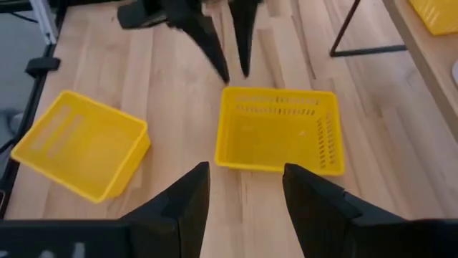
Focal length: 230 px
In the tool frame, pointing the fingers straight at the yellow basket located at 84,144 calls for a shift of 235 millimetres to the left and 92 millimetres down.
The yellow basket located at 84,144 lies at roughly 362 millimetres from the camera.
